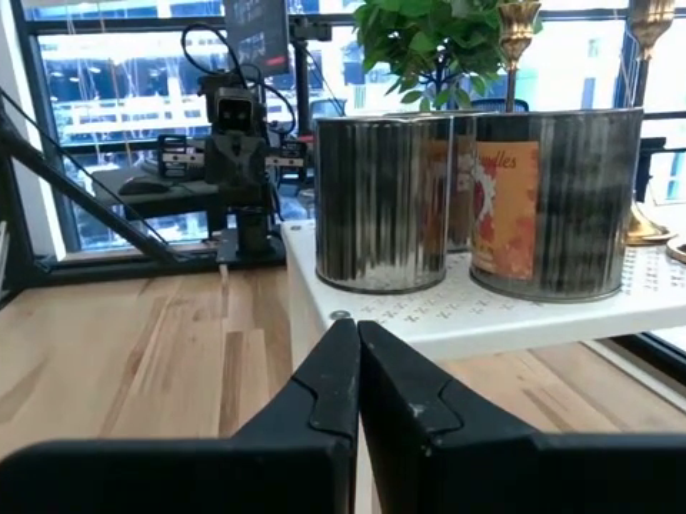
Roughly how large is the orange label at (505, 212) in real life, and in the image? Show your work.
Actual size ≈ 6.6 cm
Edges: (505, 143), (505, 276)
Size in the image = 276 − 143 = 133 px
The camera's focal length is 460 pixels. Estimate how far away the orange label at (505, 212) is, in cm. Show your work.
Depth = focal length × actual size / size in the image = 460 × 6.6 / 133 = 22.8 cm
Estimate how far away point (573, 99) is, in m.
3.605
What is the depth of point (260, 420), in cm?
6.2
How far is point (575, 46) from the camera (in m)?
3.490
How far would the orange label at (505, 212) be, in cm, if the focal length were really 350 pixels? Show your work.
Depth = focal length × actual size / size in the image = 350 × 6.6 / 133 = 17.4 cm
